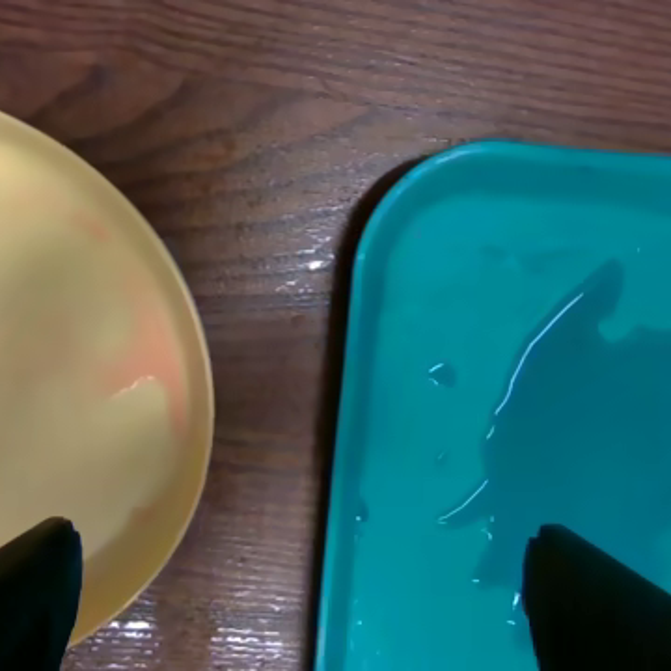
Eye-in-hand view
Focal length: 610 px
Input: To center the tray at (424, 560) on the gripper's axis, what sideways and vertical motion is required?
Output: 2 inches to the right and 4 inches down
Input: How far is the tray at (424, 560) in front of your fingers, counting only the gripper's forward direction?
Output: 4 inches
